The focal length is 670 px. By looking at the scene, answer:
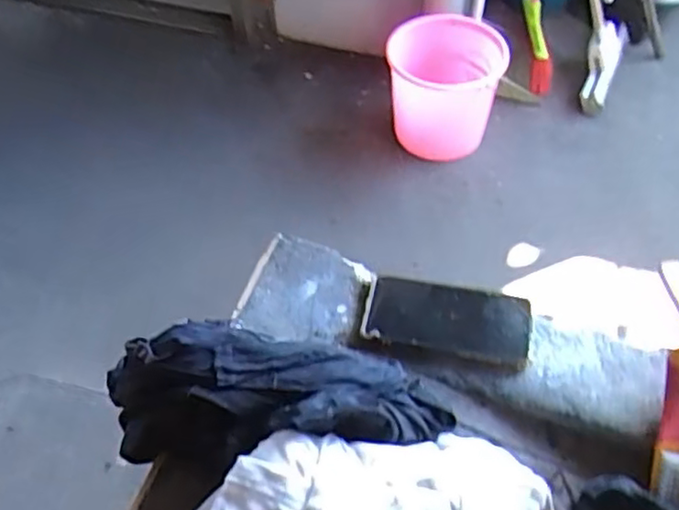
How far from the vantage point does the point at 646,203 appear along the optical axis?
1.955 metres

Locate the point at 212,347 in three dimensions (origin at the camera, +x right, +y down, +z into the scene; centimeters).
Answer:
(-9.6, 6.9, 50.3)

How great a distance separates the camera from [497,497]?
44.3 centimetres

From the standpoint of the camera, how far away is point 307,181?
1911 millimetres

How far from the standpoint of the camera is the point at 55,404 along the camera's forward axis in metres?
1.356

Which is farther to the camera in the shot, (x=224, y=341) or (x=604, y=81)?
(x=604, y=81)

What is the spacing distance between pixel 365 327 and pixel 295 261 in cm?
10.0

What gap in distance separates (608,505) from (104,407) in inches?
42.21

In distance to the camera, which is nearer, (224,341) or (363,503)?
(363,503)

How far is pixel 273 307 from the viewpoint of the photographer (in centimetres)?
62.0

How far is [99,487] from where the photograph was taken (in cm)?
127.1

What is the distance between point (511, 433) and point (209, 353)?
0.886 feet

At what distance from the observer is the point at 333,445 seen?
45.0 centimetres

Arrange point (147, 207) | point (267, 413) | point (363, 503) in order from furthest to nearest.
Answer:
point (147, 207), point (267, 413), point (363, 503)

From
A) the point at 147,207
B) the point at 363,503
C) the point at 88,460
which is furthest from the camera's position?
the point at 147,207

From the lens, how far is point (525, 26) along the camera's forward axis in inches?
89.31

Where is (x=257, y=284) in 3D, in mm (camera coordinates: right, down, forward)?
(-77, 28, 637)

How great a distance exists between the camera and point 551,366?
59.0 cm

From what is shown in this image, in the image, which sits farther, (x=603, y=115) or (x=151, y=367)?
(x=603, y=115)

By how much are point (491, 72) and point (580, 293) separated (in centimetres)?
61.2

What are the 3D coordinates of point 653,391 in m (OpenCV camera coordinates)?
(0.269, 0.116, 0.571)

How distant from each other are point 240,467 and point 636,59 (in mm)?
2181

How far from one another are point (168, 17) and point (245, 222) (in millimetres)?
902
